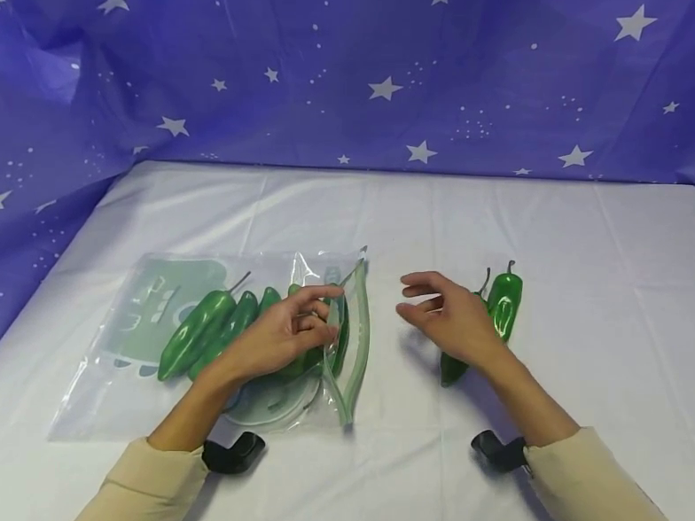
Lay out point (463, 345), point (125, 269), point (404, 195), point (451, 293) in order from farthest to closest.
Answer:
point (404, 195) → point (125, 269) → point (451, 293) → point (463, 345)

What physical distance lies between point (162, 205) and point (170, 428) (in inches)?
16.56

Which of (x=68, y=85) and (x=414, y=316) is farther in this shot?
(x=68, y=85)

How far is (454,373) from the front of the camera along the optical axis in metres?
0.471

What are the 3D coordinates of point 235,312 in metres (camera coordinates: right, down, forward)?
(-0.131, 0.069, 0.531)

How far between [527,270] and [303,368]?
1.089ft

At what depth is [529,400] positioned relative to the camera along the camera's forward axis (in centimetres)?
33.6

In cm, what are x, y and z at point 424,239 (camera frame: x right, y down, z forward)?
(11.6, -3.5, 61.5)

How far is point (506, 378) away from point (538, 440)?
59 mm

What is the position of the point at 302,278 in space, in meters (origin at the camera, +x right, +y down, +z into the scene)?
(-0.058, 0.026, 0.572)

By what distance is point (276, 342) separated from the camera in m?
0.412

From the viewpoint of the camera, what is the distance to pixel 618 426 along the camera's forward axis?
421 mm

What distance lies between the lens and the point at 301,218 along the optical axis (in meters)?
0.652

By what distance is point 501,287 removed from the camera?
52.3 centimetres

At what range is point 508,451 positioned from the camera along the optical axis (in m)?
0.375

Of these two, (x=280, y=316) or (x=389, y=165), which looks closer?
(x=280, y=316)

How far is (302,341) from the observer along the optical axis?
1.369 feet

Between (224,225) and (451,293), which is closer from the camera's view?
(451,293)

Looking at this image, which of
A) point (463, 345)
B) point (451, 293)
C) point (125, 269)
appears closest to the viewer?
point (463, 345)

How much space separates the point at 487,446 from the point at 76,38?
68.6cm

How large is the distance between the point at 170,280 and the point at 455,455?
429 mm

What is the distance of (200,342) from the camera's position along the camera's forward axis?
51.8cm

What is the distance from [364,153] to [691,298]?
1.736 ft
